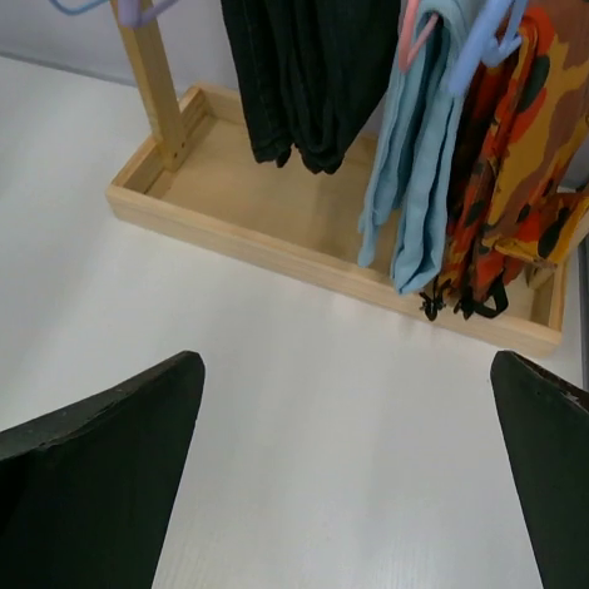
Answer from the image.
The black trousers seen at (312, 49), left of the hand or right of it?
left

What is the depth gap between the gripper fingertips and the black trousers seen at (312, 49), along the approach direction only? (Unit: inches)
12.0

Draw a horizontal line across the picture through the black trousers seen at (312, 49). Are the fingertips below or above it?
below

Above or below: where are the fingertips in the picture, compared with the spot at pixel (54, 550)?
above

